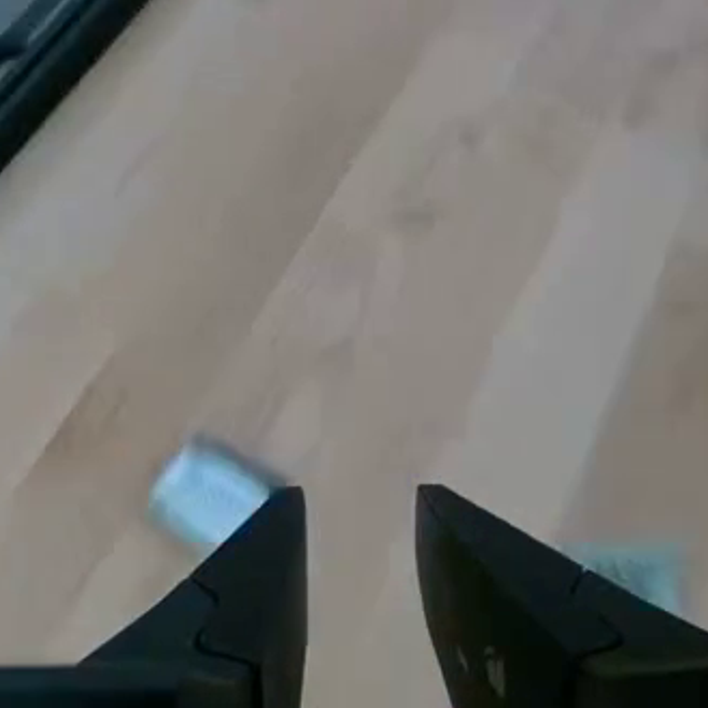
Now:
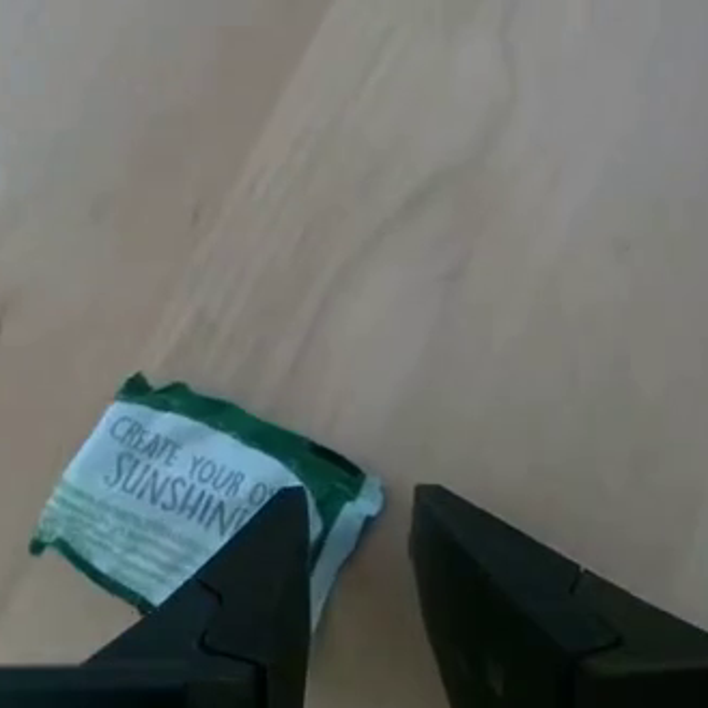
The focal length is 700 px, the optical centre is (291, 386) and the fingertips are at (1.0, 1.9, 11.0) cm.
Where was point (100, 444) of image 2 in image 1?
[171, 464]
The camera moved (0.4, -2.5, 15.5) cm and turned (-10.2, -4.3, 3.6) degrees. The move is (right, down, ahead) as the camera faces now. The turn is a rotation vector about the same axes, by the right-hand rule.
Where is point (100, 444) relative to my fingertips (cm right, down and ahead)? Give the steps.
In image 1: (171, 464)
Lens distortion: small
Corrected for the turn = (171, 464) rotated by (10.2, 4.3, -3.6) degrees = (226, 345)
Disparity in x = 226 − 100 = 126 px
Pixels from centre = 226 − 291 = -65 px
Depth = (focal length × move right − pixels from centre × move ahead) / disparity = (700 × 0.4 − (-65) × 15.5) / 126 = (280 − (-1007.5)) / 126 = 1287.5 / 126 = 10.2 cm
Right of the camera = (x − centre x) × depth / focal length = (100 − 291) × 10.2 / 700 = -2.8 cm
Down from the camera = (y − centre y) × depth / focal length = (444 − 386) × 10.2 / 700 = 0.8 cm
From the fingertips = (right, down, depth) − fingertips = (-2.8, 0.8, 10.2) − (1.0, 1.9, 11.0) = (-3.8, -1.1, -0.8) cm
Between the fingers? maybe
